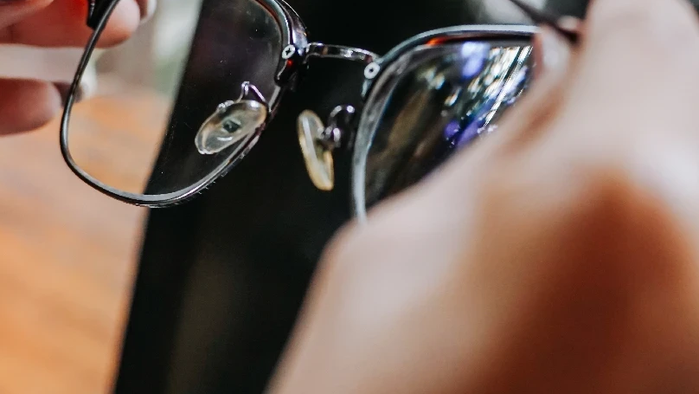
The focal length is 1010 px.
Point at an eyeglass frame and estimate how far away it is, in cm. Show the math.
Pixel: (287, 72)
Opposite edges: (83, 55), (532, 38)
Size in the image = √((532 − 83)² + (55 − 38)²) = 449 px
Real size ≈ 9.3 cm
Depth = focal length × real size / size in the image = 1010 × 9.3 / 449 = 20.9 cm
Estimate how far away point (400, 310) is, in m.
0.108
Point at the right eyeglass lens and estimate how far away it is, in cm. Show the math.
Pixel: (177, 91)
Opposite edges: (94, 180), (258, 3)
Size in the image = √((258 − 94)² + (180 − 3)²) = 241 px
Real size ≈ 5.2 cm
Depth = focal length × real size / size in the image = 1010 × 5.2 / 241 = 21.8 cm
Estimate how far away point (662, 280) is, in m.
0.103
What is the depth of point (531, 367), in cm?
10.2
